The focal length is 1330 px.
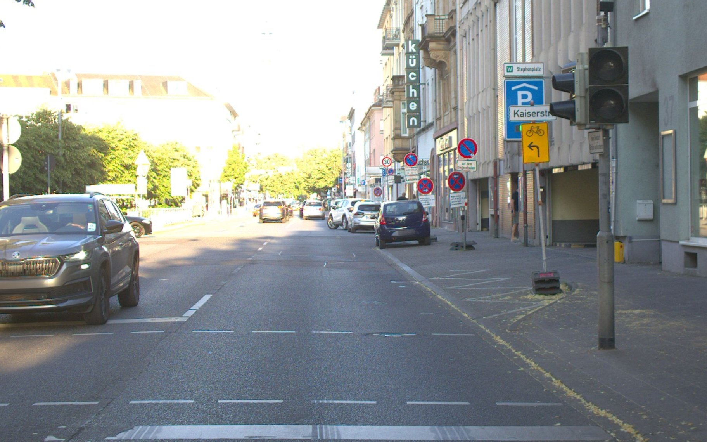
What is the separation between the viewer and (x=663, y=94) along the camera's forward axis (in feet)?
79.6

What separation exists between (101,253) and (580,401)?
798 centimetres

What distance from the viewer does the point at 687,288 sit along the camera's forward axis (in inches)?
757

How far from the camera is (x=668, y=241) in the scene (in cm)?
2633

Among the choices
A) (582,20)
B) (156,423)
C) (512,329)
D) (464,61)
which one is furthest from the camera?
(464,61)

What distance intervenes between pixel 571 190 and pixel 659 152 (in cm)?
1166

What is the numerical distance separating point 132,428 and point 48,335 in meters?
6.79

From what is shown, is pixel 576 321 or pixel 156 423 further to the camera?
pixel 576 321

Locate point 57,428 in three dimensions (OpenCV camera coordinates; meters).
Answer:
(-2.02, 1.41, 9.06)

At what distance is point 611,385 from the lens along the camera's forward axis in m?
11.0

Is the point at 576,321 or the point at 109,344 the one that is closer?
the point at 109,344

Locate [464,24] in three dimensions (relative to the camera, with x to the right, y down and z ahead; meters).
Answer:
(4.68, -8.20, 55.85)

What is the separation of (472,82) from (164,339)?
41.7 meters

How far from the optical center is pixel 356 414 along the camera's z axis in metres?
9.52

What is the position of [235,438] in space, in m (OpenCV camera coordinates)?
(-0.76, 1.39, 8.59)

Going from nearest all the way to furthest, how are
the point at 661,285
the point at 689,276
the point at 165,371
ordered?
the point at 165,371 < the point at 661,285 < the point at 689,276

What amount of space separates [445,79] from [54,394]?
59.0 m

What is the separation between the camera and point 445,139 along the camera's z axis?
225 ft

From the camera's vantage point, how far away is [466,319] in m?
17.5

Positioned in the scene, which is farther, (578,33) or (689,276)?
(578,33)

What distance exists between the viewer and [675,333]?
46.5 feet

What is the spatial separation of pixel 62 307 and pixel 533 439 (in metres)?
9.08

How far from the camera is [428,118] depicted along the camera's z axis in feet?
236
